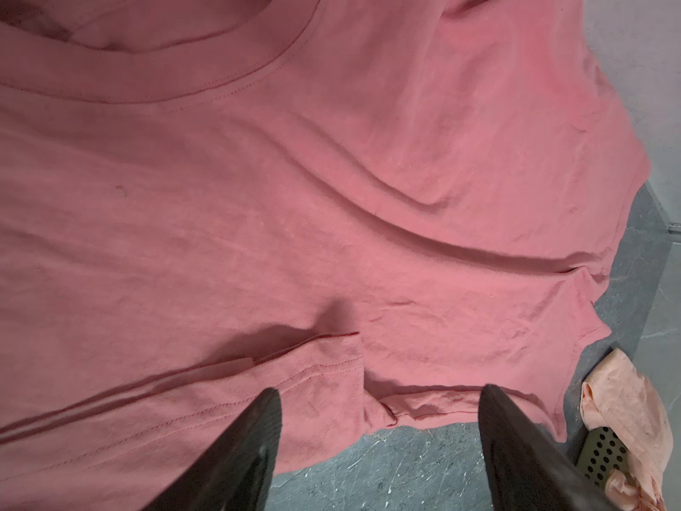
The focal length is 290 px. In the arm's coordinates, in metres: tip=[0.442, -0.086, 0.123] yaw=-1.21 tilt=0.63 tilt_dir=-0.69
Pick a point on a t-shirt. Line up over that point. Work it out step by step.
T-shirt: at (309, 197)
Going straight down, the gripper lands at: (287, 303)
Gap right in the picture ≈ 0.015 m
Gap up in the picture ≈ 0.063 m
Picture right, in the arm's axes = (cos(yaw), sin(yaw)) = (cos(-1.21), sin(-1.21)) = (0.353, -0.936)
Picture up, in the arm's axes = (-sin(yaw), cos(yaw)) = (0.936, 0.353)
Move = gap right × picture right + gap up × picture up = 0.015 × (0.353, -0.936) + 0.063 × (0.936, 0.353) = (0.064, 0.008) m
New position = tip + move = (0.442, -0.086) + (0.064, 0.008) = (0.506, -0.078) m
Length of the move = √(0.064² + 0.008²) = 0.064 m
Lined up before moving (within 0.02 m)? 0.064 ≥ 0.02, so no
